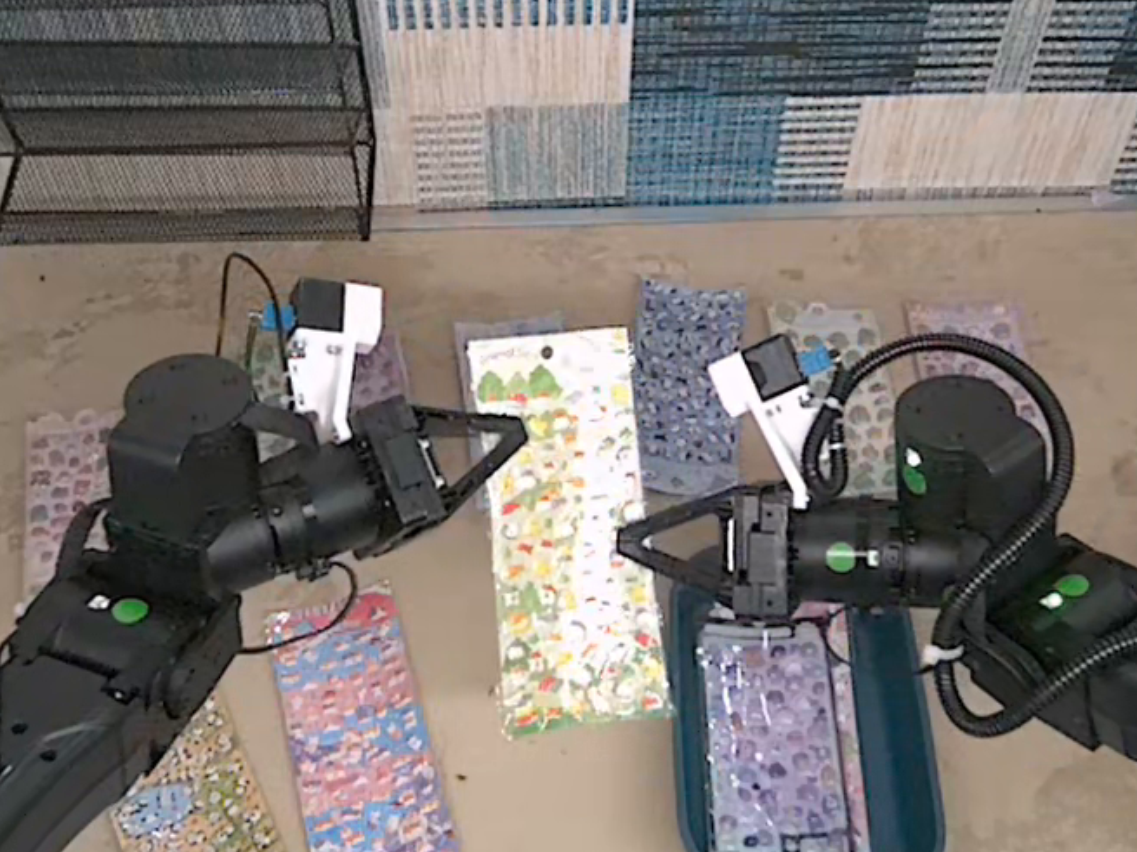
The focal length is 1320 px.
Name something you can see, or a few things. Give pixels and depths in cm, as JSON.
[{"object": "black wire mesh shelf", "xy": [96, 40], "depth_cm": 112.0}]
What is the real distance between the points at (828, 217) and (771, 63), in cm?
17.7
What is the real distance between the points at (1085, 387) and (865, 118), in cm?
30.6
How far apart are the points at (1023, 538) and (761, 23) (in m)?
0.620
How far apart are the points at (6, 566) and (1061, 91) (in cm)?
97.4
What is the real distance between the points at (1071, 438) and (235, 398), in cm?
39.9
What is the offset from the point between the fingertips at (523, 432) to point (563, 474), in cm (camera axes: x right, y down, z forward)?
2.2, 2.5, 1.4
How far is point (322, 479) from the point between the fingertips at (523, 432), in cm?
12.6
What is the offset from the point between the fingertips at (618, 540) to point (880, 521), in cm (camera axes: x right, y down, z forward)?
13.2, -1.9, -6.2
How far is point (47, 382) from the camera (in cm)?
111.6
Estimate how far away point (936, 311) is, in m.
1.158
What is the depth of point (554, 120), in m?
1.195
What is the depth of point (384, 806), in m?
0.882
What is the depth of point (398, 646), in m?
0.945
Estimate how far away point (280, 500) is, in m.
0.645
